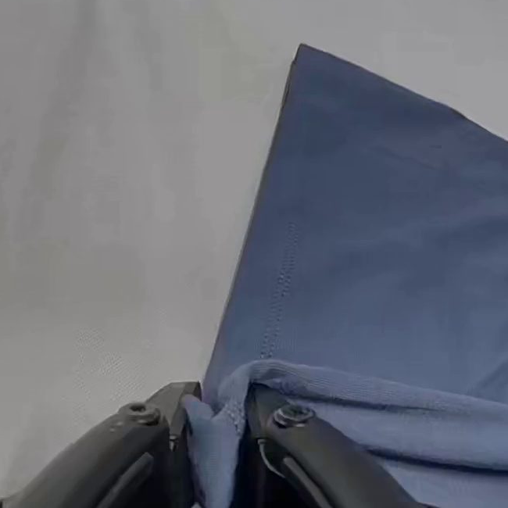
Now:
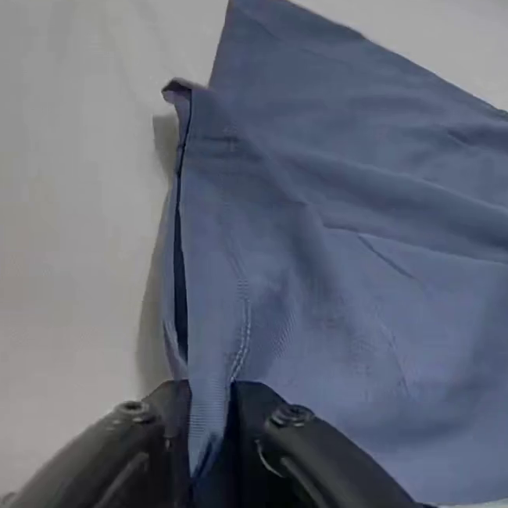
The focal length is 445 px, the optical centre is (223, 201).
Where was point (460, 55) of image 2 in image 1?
out of view
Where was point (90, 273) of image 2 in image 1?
out of view
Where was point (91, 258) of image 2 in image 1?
out of view
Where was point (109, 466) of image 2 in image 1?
on the gripper
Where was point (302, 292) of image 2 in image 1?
out of view
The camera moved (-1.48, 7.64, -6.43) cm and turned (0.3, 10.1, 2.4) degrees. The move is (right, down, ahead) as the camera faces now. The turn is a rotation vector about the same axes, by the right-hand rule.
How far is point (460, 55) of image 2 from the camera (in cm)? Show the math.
Same point in image 1: out of view, so can't triangulate
Estimated depth ≈ 39.3 cm
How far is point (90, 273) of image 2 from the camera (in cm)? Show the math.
Same point in image 1: out of view, so can't triangulate
Estimated depth ≈ 15.6 cm
